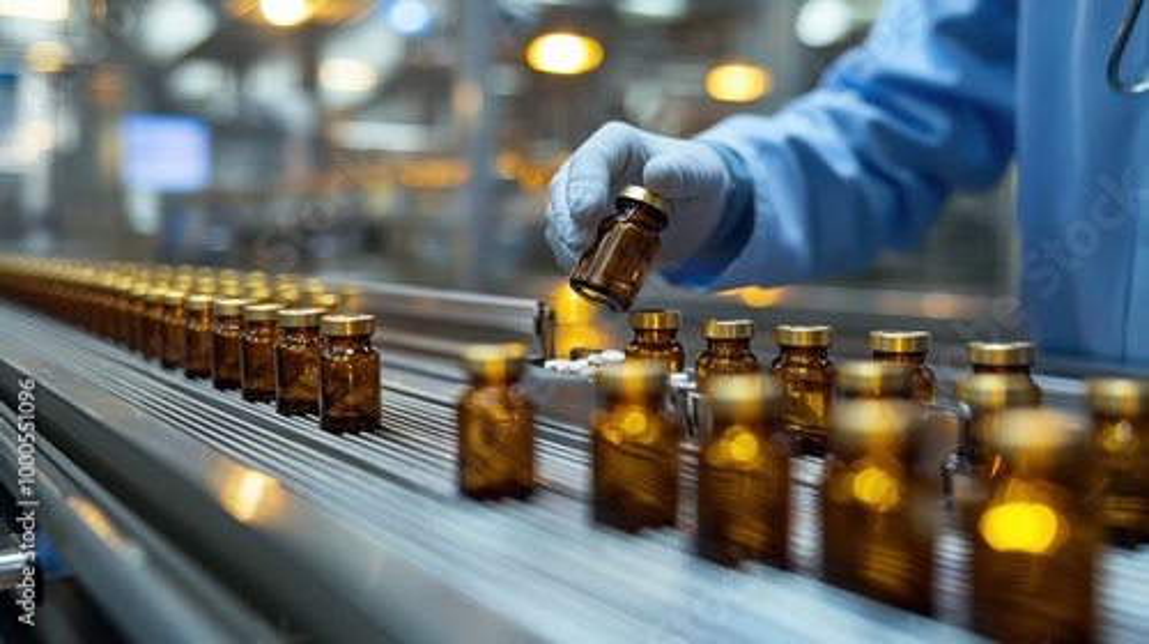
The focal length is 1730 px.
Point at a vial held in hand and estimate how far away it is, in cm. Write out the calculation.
Position in the image: (621, 251)
Edges: (594, 304), (651, 192)
Size in pixels = √((651 - 594)² + (304 - 192)²) = 126 px
True size ≈ 5.9 cm
Distance from the camera = focal length · true size / size in pixels = 1730 · 5.9 / 126 = 81.0 cm
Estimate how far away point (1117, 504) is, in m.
0.637
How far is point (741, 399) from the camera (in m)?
0.629
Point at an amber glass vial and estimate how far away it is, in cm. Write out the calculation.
Position in the image: (878, 507)
Edges: (865, 401), (890, 603)
Size in pixels = √((890 - 865)² + (603 - 401)²) = 204 px
True size ≈ 7.0 cm
Distance from the camera = focal length · true size / size in pixels = 1730 · 7.0 / 204 = 59.4 cm
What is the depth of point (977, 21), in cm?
120.7
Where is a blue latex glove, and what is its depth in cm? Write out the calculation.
Position in the image: (639, 169)
Edges: (548, 205), (731, 178)
Size in pixels = √((731 - 548)² + (205 - 178)²) = 185 px
True size ≈ 10.5 cm
Distance from the camera = focal length · true size / size in pixels = 1730 · 10.5 / 185 = 98.2 cm
